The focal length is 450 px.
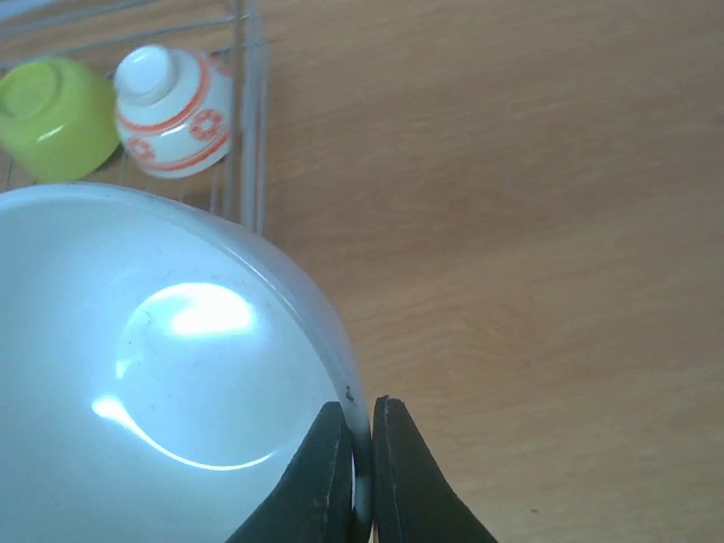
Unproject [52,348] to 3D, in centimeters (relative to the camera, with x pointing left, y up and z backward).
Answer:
(8.8, -2.3, -12.7)

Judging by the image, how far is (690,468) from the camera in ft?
0.88

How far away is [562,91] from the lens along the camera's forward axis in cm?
35.4

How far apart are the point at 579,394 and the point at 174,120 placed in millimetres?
346

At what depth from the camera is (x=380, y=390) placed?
12.28 inches

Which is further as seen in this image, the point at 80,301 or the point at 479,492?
the point at 479,492

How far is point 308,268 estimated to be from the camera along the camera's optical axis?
348 millimetres

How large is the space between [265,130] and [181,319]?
299mm

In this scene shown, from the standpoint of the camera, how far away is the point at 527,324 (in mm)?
307

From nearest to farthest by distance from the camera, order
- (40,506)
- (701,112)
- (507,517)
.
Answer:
(40,506)
(507,517)
(701,112)

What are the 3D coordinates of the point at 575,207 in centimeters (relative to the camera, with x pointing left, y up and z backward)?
(-15.9, 4.5, -32.5)

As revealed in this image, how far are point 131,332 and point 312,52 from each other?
356mm

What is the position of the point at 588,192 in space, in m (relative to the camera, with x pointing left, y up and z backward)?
(-0.170, 0.056, -0.327)

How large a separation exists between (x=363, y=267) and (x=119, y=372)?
221 mm

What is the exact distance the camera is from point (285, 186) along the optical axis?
374 mm

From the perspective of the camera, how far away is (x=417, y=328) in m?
0.32

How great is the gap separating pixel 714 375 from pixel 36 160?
53.0 cm

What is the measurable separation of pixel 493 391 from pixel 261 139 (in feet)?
0.92

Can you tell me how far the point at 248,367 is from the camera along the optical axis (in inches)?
5.11

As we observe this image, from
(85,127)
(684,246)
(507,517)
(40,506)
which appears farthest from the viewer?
(85,127)

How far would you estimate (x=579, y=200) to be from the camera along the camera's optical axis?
32.6cm

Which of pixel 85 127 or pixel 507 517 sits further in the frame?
pixel 85 127

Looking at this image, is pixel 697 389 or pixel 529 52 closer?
pixel 697 389
